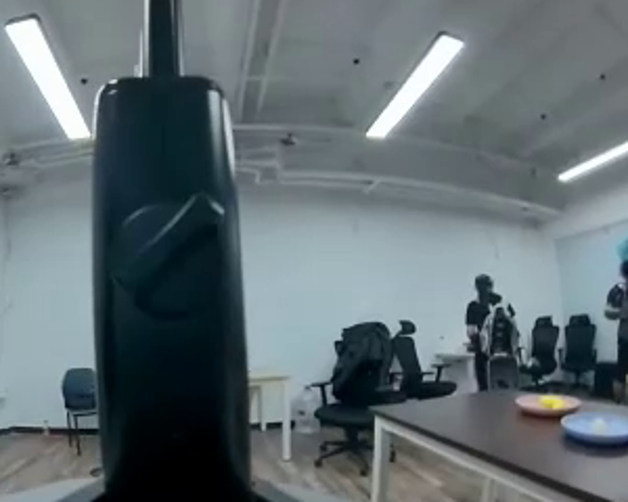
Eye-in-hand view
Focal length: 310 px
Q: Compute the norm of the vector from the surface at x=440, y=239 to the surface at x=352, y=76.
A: roughly 92.2 in
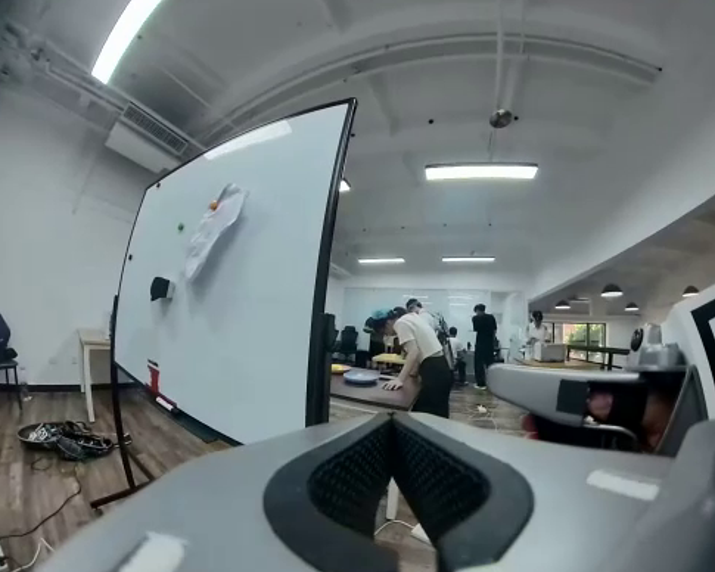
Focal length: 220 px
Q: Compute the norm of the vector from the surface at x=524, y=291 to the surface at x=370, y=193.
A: roughly 172.2 in
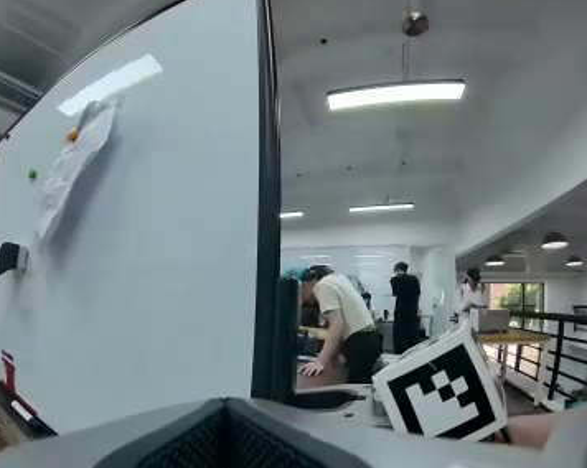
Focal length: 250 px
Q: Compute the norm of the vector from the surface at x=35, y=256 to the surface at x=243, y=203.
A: roughly 18.3 in
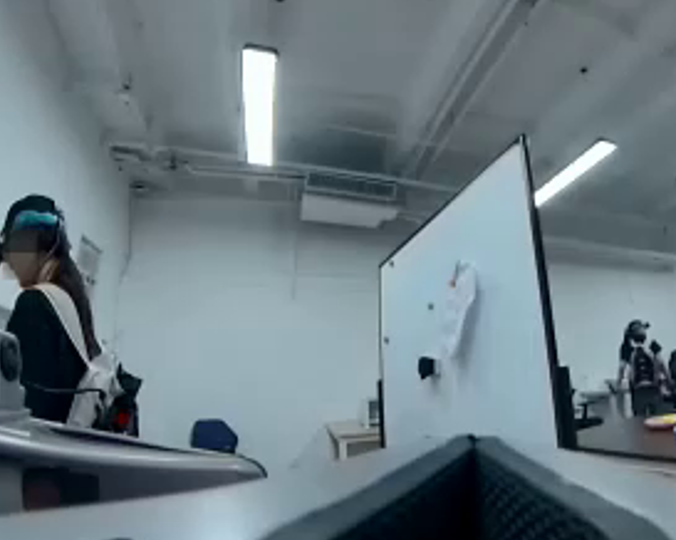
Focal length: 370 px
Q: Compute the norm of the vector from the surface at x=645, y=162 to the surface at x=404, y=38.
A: roughly 143.5 in
